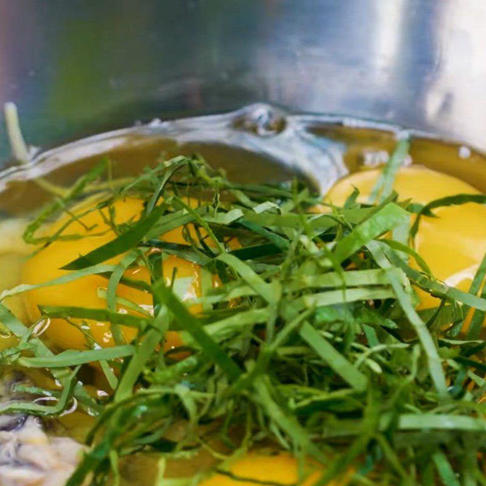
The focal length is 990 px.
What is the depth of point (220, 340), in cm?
16.1
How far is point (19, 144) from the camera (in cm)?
24.2
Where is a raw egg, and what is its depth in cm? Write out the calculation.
Location: (94, 284)
Edge pixels: (25, 299), (186, 243)
Span in pixels = sqrt((186 - 25)^2 + (299 - 243)^2) = 170 px
True span ≈ 3.3 cm
Distance = focal length * true span / span in pixels = 990 * 3.3 / 170 = 19.2 cm
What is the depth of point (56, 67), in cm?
24.7
